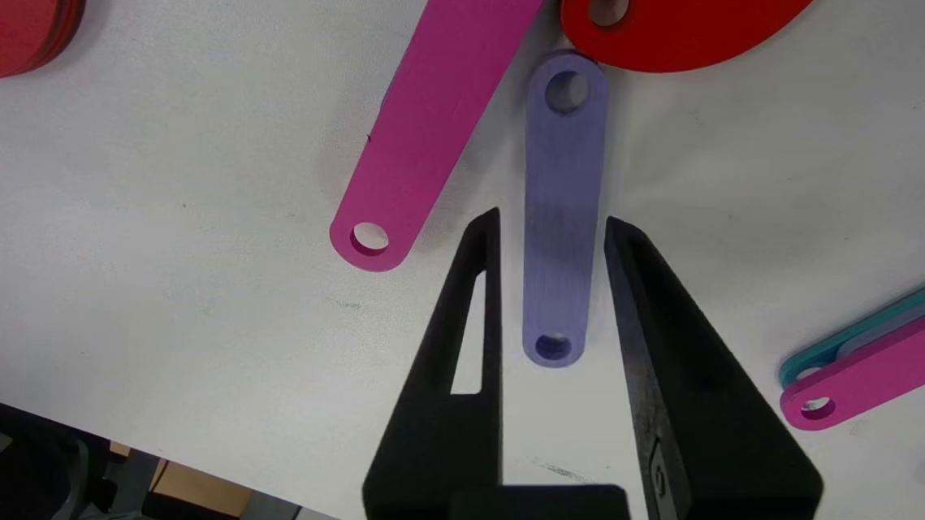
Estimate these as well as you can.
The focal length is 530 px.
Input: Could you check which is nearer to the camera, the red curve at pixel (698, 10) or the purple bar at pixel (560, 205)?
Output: Should be the red curve.
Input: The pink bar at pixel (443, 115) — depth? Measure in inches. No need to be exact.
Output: That's 4 inches.
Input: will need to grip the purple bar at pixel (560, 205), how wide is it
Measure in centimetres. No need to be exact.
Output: I'd put it at 2 centimetres.
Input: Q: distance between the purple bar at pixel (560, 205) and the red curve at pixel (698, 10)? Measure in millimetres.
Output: About 51 millimetres.
